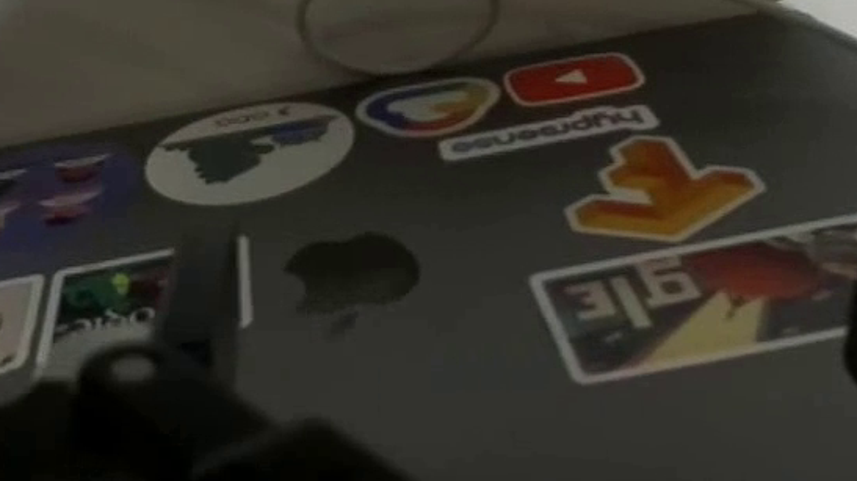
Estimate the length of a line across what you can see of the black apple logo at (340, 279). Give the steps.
Physical size ≈ 3.1 cm
Opposite edges: (297, 307), (400, 242)
Size in pixels = √((400 - 297)² + (307 - 242)²) = 122 px
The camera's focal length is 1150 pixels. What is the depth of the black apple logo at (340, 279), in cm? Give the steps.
Distance = focal length · physical size / size in pixels = 1150 · 3.1 / 122 = 29.2 cm
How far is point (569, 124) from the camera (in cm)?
31.9
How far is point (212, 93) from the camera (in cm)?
36.8
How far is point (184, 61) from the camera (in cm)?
36.2
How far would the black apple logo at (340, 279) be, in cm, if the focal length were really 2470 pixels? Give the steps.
Distance = focal length · physical size / size in pixels = 2470 · 3.1 / 122 = 62.8 cm
